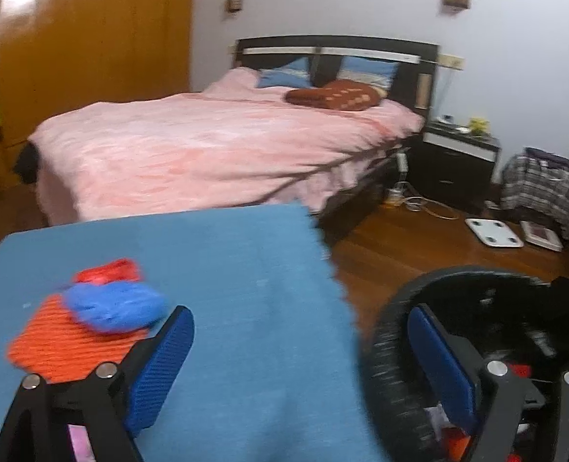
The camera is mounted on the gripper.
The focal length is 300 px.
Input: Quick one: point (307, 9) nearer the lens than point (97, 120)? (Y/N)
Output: N
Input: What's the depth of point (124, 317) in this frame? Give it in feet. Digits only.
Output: 0.8
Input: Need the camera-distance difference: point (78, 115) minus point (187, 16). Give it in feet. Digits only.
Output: -4.7
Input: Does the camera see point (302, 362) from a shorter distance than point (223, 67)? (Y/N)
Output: Y
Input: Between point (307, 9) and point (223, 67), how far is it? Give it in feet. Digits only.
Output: 3.9
